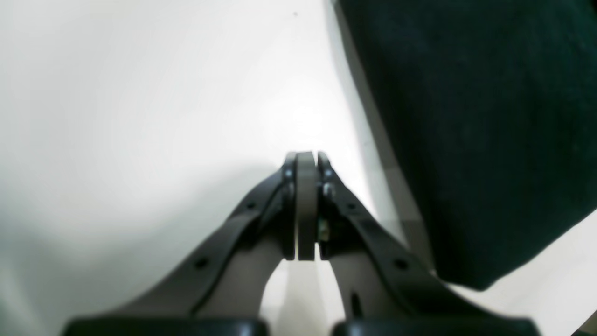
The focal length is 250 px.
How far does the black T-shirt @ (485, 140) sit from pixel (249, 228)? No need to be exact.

Just about 16 cm.

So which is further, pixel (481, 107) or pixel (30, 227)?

Pixel (481, 107) is further.

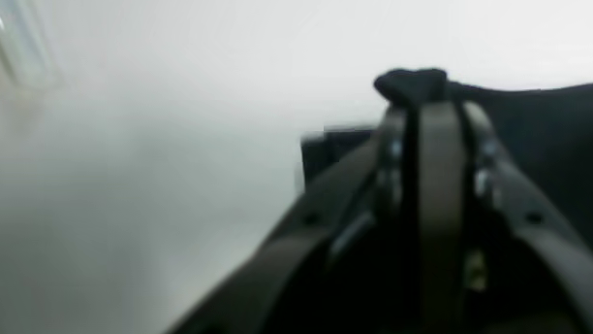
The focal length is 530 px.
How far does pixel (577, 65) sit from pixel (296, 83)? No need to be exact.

Just about 12 cm.

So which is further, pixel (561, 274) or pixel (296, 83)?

Pixel (296, 83) is further.

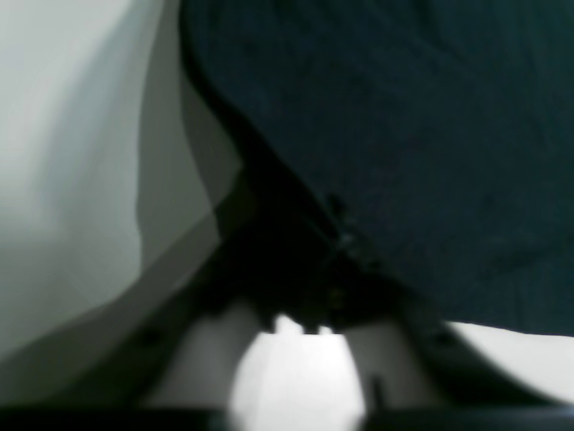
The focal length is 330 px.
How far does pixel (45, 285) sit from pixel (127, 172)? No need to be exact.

Just about 4 cm.

